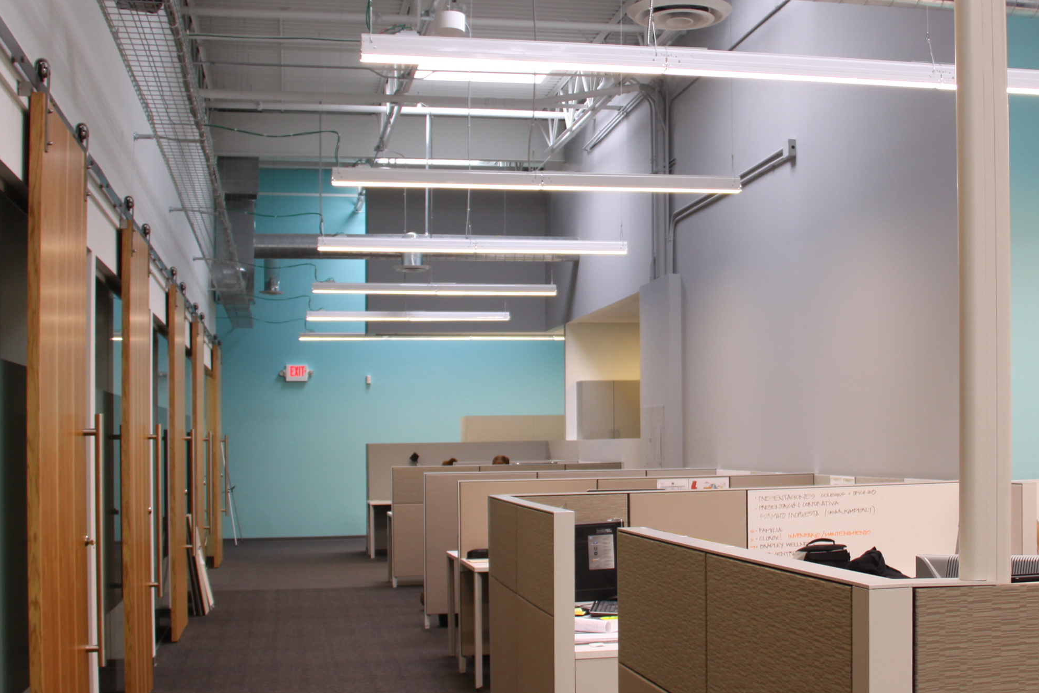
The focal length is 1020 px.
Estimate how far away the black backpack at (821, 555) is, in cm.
417.2
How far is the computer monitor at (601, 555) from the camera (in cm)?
450.8
